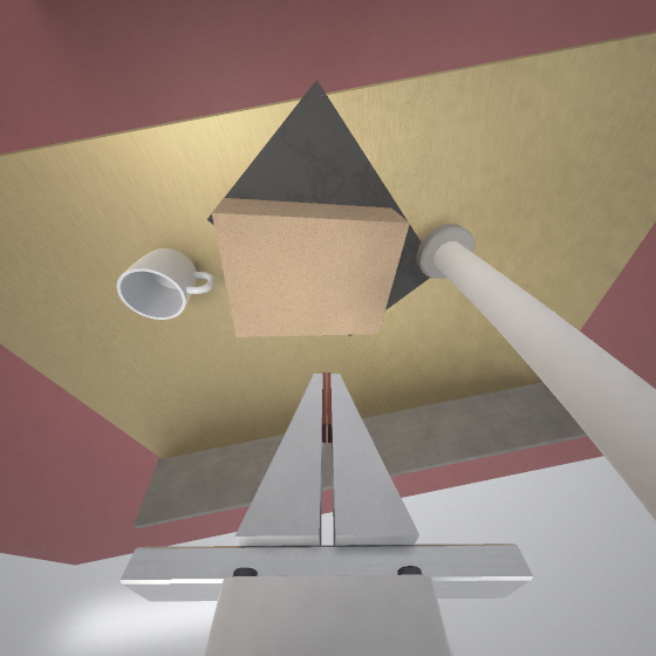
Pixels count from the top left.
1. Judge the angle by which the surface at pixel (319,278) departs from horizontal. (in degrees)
approx. 0 deg
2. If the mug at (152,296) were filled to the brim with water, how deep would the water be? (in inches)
approx. 2.8 in
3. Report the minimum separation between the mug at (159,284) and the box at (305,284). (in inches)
approx. 0.9 in
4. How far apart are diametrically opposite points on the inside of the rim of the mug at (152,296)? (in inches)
approx. 2.8 in
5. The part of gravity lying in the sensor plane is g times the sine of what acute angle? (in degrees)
approx. 40 deg
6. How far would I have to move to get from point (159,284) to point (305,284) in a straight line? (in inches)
approx. 9.3 in
